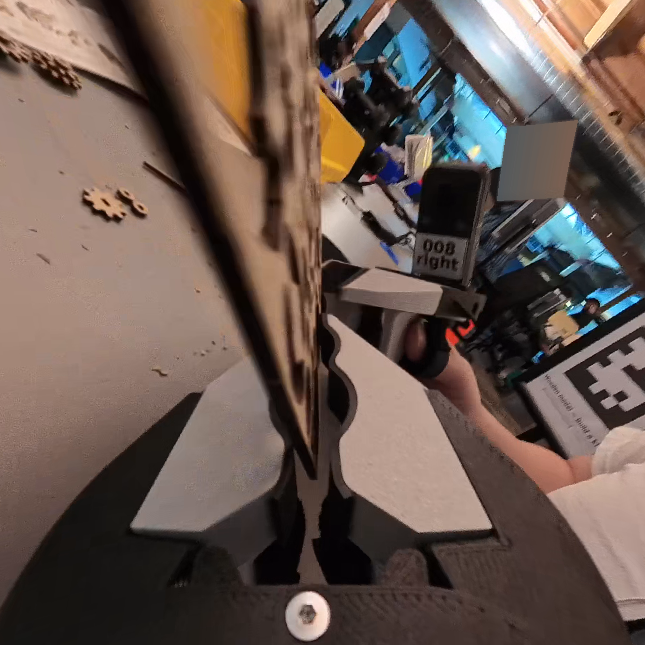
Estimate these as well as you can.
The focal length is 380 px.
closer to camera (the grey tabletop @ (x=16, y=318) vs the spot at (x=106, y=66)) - The grey tabletop @ (x=16, y=318).
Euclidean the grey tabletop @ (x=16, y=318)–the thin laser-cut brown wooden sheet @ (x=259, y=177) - 13.3 cm.
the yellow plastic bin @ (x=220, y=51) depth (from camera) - 46.5 cm.
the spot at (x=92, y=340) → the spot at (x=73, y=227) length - 7.1 cm.
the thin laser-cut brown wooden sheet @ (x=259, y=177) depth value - 5.6 cm.
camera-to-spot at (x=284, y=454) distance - 7.6 cm.
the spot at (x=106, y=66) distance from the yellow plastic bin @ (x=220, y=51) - 17.8 cm.
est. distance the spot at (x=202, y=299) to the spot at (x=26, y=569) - 18.0 cm.
